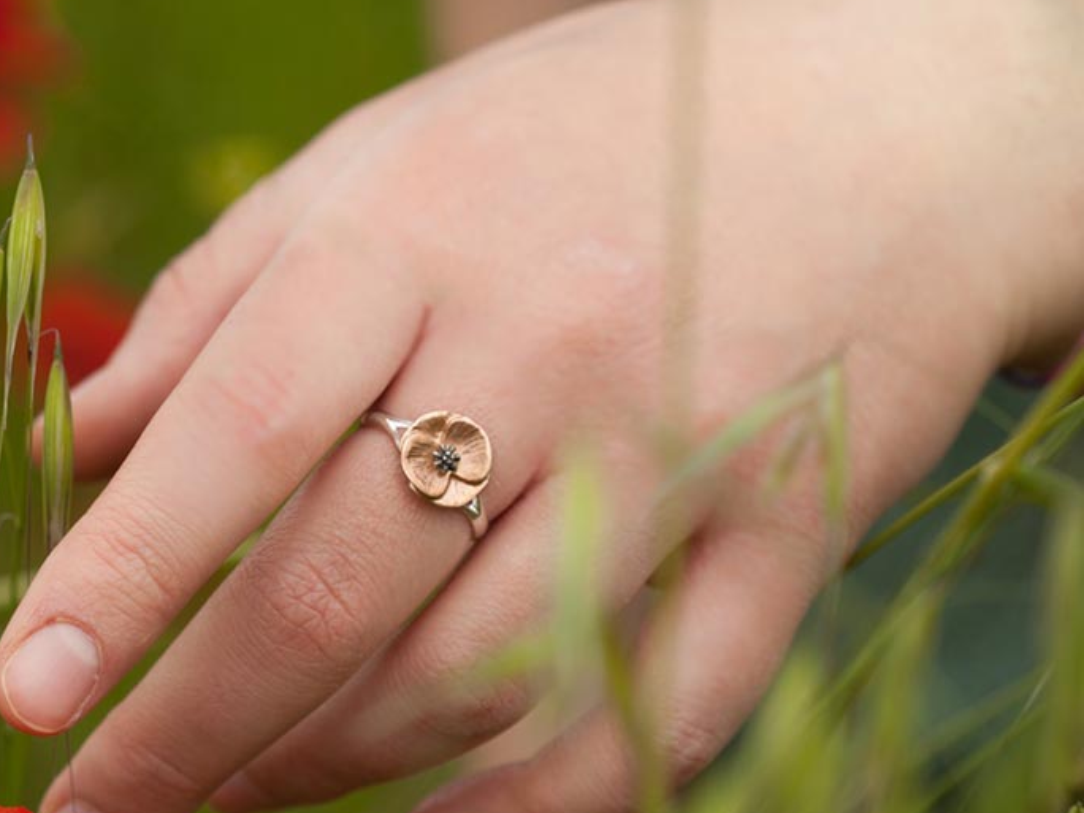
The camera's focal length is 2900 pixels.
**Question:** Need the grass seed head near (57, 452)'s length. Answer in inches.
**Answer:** Roughly 1.1 inches.

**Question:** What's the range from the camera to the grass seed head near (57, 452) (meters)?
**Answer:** Roughly 0.373 meters.

